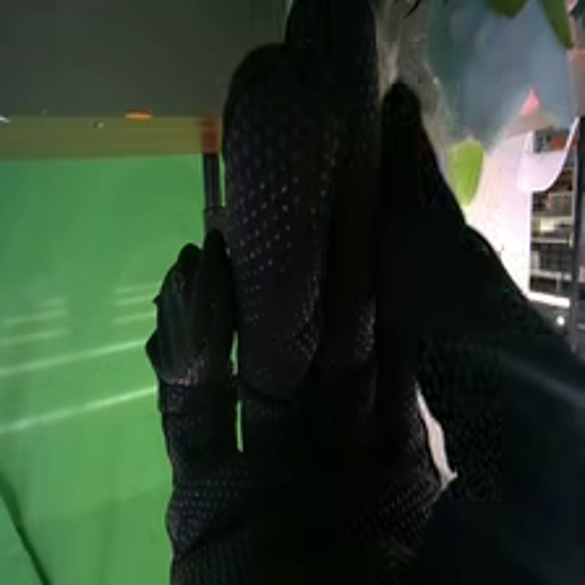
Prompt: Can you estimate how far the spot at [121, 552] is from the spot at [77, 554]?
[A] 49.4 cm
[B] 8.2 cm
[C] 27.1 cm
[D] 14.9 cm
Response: D

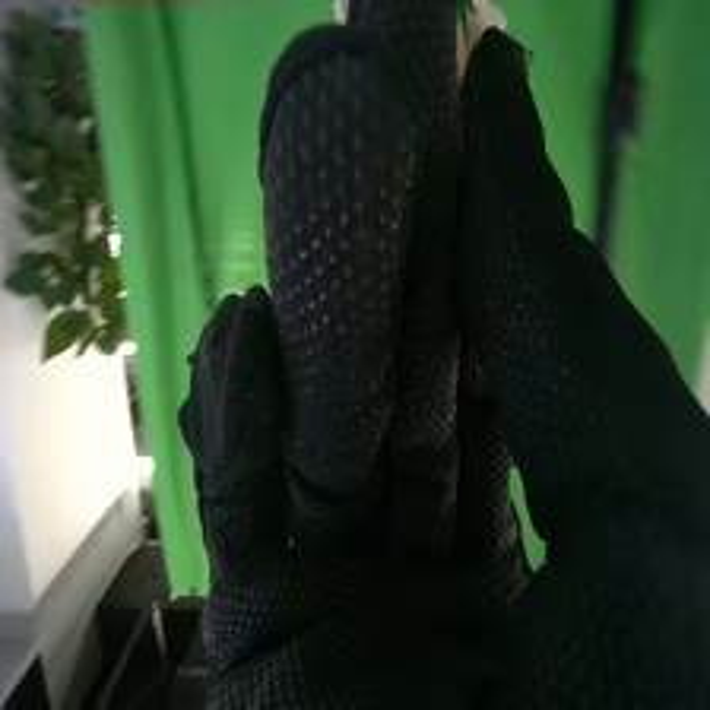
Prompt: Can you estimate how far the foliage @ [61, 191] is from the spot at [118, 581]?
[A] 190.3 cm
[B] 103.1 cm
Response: A

